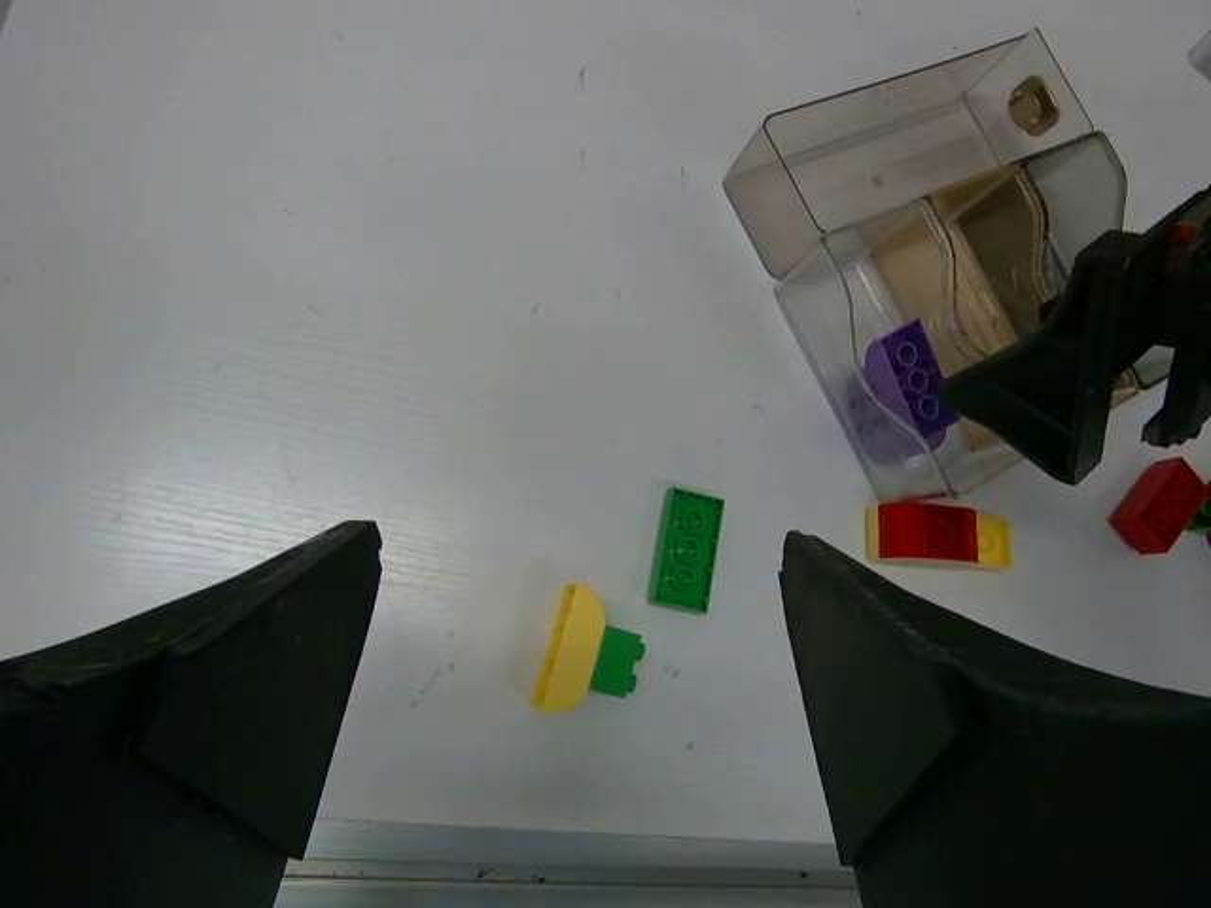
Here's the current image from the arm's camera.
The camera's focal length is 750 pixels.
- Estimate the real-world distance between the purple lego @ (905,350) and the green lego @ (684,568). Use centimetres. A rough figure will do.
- About 17 centimetres apart.
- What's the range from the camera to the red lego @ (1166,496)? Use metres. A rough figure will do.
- About 0.49 metres from the camera.
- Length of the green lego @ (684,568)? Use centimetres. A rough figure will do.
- Maybe 6 centimetres.
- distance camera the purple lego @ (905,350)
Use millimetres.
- Its depth is about 413 millimetres.
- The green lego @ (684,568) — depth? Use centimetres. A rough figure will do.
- Maybe 40 centimetres.
